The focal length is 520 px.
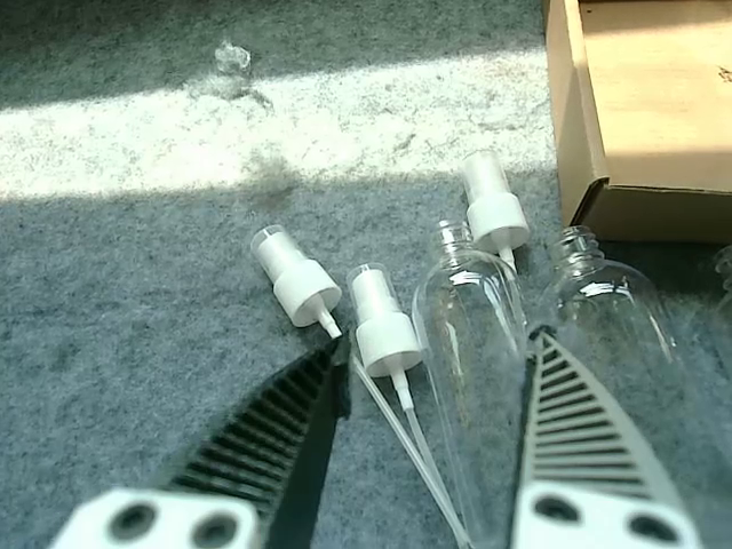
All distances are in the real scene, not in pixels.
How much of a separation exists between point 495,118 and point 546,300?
0.316 ft

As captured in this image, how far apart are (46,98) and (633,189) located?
0.957 ft

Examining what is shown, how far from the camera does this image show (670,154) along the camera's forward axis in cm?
22.8

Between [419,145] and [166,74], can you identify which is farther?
[166,74]

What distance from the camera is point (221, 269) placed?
226 mm

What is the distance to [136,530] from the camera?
0.074 m

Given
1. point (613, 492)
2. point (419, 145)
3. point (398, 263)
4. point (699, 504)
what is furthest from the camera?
point (419, 145)

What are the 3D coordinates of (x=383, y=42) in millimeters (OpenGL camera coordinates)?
(10, 124, -276)

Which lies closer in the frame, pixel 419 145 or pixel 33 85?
pixel 419 145

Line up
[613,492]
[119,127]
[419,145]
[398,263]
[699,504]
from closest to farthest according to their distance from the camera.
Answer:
[613,492] → [699,504] → [398,263] → [419,145] → [119,127]

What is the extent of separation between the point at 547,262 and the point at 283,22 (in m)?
0.197

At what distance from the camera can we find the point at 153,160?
25.6cm

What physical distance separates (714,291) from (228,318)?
19.4cm

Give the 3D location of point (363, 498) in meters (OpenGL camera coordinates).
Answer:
(-0.001, -0.079, -0.182)

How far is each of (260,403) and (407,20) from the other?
0.244m

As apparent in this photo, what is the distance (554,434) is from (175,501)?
0.064m

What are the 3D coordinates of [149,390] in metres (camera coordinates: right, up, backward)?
(-0.086, -0.046, -0.206)

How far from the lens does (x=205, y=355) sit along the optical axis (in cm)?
21.0

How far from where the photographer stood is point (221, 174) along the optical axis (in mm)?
248

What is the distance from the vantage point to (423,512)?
0.179 m

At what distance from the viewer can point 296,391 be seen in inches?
4.38

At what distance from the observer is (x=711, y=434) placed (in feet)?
0.593
